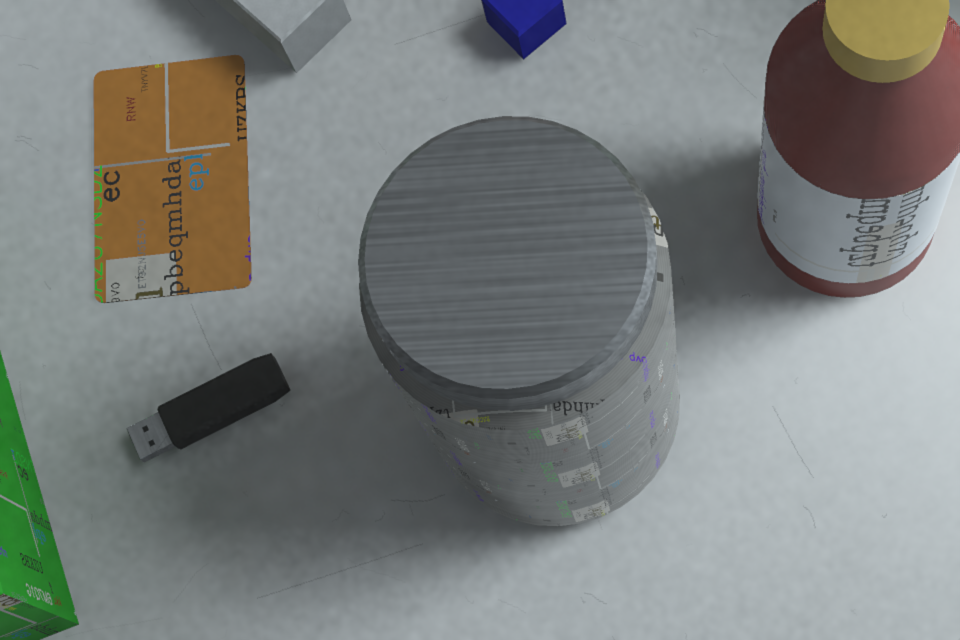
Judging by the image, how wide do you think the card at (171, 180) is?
54 mm.

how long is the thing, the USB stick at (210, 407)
54 mm.

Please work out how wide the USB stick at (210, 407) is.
16 mm.

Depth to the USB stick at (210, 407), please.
581 mm.

